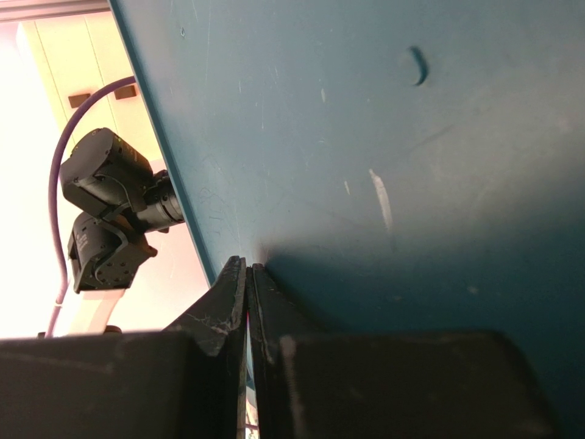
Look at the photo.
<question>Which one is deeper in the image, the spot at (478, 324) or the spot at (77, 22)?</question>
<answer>the spot at (77, 22)</answer>
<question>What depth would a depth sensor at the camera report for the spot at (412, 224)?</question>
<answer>6.9 centimeters</answer>
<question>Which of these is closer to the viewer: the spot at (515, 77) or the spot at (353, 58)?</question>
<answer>the spot at (515, 77)</answer>
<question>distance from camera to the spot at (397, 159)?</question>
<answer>6.7 centimeters</answer>
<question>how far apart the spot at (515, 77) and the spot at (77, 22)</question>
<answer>76.5 centimeters</answer>
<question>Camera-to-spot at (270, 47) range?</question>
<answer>9.3 centimeters</answer>
